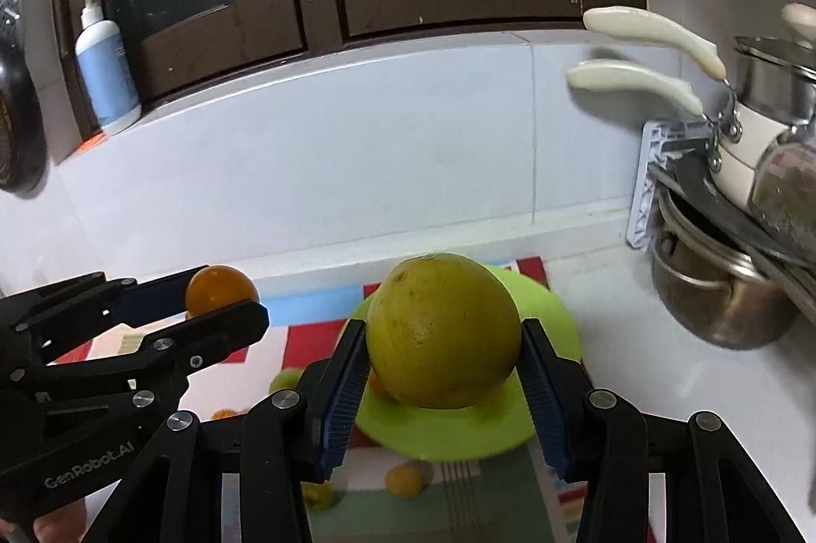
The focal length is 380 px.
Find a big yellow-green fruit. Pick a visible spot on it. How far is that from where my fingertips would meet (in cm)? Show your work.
Where the fingertips would meet: at (446, 328), depth ≈ 12.9 cm
Big yellow-green fruit: at (442, 322), depth ≈ 9.2 cm
Forward = object depth - fingertip depth = 9.2 - 12.9 = -3.7 cm
Right of the fingertips ≈ -0.1 cm
Down from the fingertips ≈ -1.2 cm
Total distance = √(forward² + right² + down²) = √((-3.7)² + (-0.1)² + (-1.2)²) = 3.9 cm
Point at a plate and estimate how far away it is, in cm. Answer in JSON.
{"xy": [497, 426], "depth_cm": 25.6}
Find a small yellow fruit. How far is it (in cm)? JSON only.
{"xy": [405, 481], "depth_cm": 21.6}
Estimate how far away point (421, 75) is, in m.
0.318
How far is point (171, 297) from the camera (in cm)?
13.4
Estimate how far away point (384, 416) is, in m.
0.271
